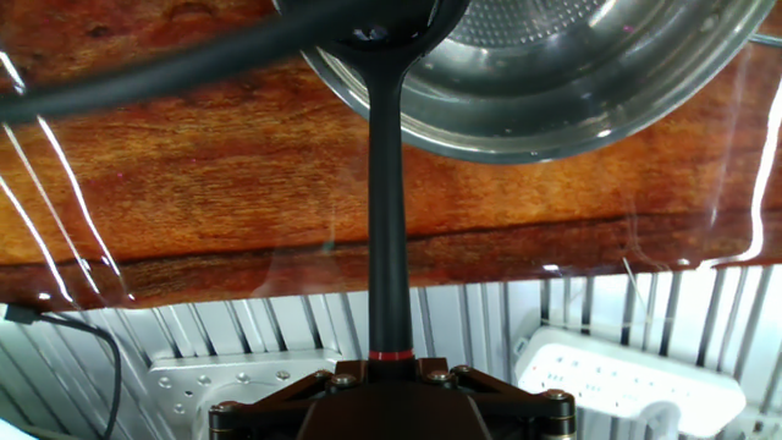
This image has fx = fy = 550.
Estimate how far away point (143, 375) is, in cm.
63.9
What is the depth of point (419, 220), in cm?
50.2
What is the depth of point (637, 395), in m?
0.582
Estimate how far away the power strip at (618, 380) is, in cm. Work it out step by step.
True span: about 24.7 cm
Edge pixels: (521, 354), (738, 414)
Span in pixels = sqrt((738 - 521)^2 + (414 - 354)^2) = 225 px
Distance from the camera = focal length * true span / span in pixels = 550 * 24.7 / 225 = 60.4 cm
